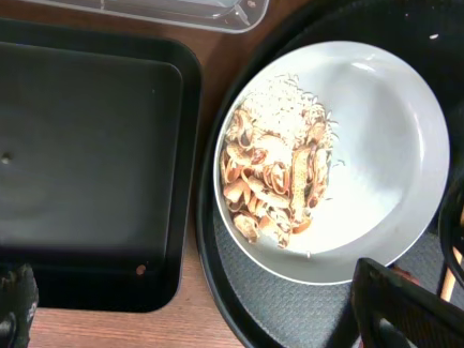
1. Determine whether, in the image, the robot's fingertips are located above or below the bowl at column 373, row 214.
In the image, the robot's fingertips are below the bowl at column 373, row 214.
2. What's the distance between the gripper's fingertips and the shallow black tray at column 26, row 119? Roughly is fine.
The separation between the fingertips and the shallow black tray at column 26, row 119 measures 0.21 metres.
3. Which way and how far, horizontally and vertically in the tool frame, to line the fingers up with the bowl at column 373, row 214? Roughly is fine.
Aligning the claw with the bowl at column 373, row 214 in the gripper frame takes 0.15 metres to the right and 0.10 metres down.
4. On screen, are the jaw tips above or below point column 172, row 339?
In the picture, the jaw tips are above point column 172, row 339.
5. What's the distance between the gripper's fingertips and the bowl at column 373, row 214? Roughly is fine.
The separation between the fingertips and the bowl at column 373, row 214 measures 0.24 metres.
